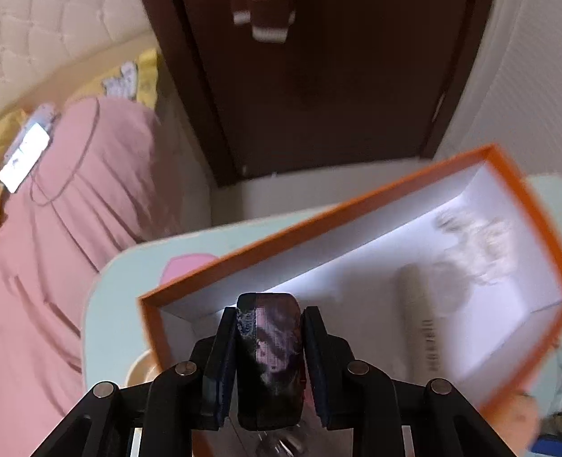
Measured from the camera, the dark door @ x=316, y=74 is 23.2 inches away.
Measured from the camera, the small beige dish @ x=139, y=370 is 6.0 inches away.
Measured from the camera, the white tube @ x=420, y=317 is 6.0 inches away.
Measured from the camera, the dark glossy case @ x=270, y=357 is 3.7 inches away.
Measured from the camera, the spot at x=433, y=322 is 5.9 inches away.
